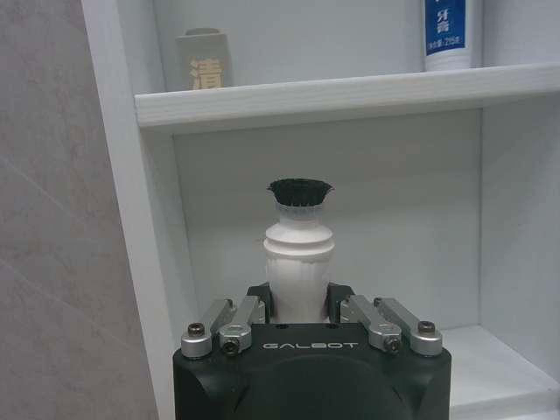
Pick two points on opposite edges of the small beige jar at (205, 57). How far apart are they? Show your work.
Real size ≈ 3.1 cm
Edges: (179, 60), (229, 56)
Size in the image = √((229 − 179)² + (60 − 56)²) = 50 px
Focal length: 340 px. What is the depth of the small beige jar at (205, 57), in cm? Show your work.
Distance = focal length × real size / size in the image = 340 × 3.1 / 50 = 21.1 cm
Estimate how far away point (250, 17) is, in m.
0.24
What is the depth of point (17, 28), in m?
0.24
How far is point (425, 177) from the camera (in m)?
0.28
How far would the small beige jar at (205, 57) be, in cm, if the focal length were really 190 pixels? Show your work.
Distance = focal length × real size / size in the image = 190 × 3.1 / 50 = 11.8 cm
